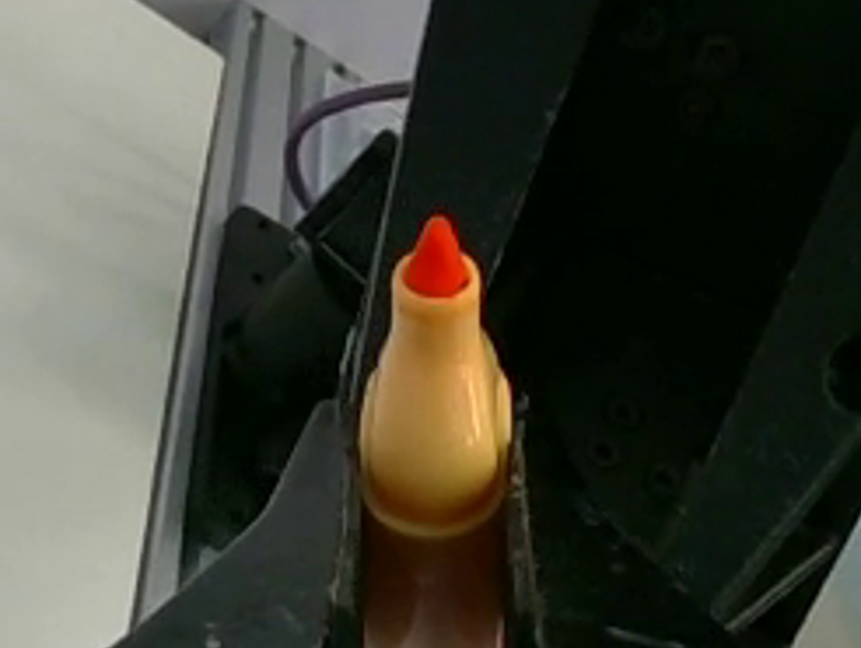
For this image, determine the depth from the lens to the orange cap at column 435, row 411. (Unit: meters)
Looking through the camera, the orange cap at column 435, row 411 is about 0.121 meters away.
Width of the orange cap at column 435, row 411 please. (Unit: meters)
The orange cap at column 435, row 411 is approximately 0.012 meters in width.
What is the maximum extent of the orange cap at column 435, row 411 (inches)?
The overall length of the orange cap at column 435, row 411 works out to 1.2 inches.
